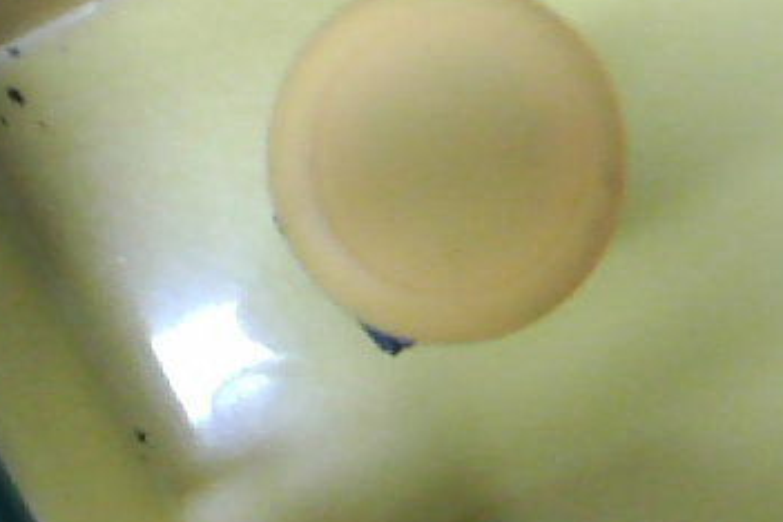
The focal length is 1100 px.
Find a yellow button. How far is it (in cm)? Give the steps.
Location: (447, 134)
Edge pixels: (271, 158), (623, 158)
Apparent size = 623 − 271 = 352 px
True size ≈ 3.9 cm
Distance = focal length × true size / apparent size = 1100 × 3.9 / 352 = 12.2 cm
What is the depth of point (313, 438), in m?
0.19
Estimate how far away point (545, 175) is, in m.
0.12
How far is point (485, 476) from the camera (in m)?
0.20
